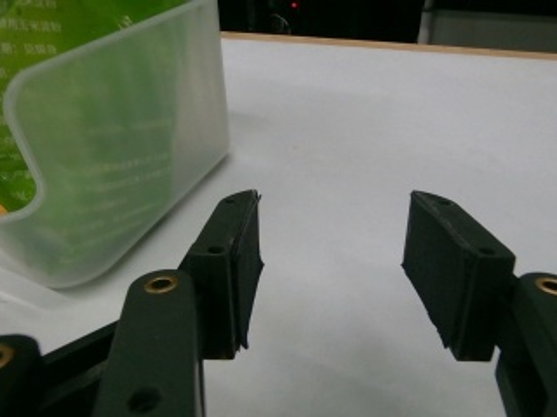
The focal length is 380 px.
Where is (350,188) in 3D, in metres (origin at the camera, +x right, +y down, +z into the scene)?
(0.039, -0.011, 0.203)

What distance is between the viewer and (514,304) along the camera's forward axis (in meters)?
0.067

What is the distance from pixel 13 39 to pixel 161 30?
5.5 centimetres

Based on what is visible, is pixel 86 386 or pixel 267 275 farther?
pixel 267 275

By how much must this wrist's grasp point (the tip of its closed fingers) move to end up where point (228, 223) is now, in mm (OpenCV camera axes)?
(-27, -3, -25)

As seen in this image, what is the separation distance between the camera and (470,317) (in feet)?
0.238

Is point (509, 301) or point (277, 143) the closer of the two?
point (509, 301)

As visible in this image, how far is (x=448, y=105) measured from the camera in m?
0.264

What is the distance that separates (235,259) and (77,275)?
0.111 metres

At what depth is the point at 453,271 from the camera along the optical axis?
3.00 inches

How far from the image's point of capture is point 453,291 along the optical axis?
76mm

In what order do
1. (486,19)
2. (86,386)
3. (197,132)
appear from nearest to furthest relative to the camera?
(86,386)
(197,132)
(486,19)

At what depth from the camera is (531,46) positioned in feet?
4.191

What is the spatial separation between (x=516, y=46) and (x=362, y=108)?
1.402 meters

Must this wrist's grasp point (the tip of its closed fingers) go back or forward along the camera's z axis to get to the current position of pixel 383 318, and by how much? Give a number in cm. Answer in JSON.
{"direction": "forward", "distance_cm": 3.1}

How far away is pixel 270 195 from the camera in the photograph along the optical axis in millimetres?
205

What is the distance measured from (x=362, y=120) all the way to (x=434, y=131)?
4.8cm

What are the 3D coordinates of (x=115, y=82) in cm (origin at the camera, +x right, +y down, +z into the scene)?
(-5.9, -4.6, 14.0)

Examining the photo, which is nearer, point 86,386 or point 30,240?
point 86,386

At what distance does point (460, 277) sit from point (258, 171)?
0.163m

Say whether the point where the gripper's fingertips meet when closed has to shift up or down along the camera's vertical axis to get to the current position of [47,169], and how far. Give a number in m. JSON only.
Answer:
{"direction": "up", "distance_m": 0.019}

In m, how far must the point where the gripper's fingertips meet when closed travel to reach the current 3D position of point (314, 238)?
0.066

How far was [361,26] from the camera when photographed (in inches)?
62.00

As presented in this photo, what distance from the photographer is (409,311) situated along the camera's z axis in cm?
14.3

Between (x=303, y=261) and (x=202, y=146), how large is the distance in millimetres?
84

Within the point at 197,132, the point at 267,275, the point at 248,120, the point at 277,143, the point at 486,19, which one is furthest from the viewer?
the point at 486,19

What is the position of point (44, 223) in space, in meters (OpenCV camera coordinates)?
(-0.081, 0.005, 0.135)
